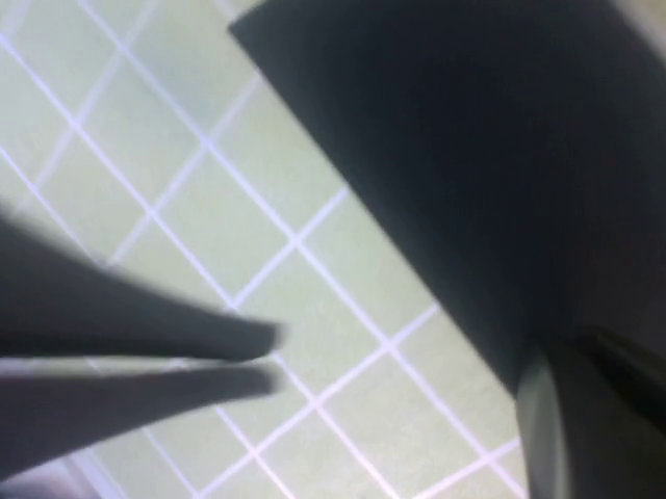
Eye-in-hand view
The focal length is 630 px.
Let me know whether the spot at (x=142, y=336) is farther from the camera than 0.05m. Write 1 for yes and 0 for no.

1

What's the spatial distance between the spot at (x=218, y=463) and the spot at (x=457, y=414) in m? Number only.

0.109

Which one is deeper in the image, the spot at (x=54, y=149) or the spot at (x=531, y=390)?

spot at (x=54, y=149)

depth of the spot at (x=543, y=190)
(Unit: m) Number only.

0.169

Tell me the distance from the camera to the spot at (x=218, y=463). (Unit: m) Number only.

0.262

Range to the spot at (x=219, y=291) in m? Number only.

0.238

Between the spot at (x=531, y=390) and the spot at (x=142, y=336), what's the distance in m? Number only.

0.075

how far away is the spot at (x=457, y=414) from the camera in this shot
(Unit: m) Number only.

0.206

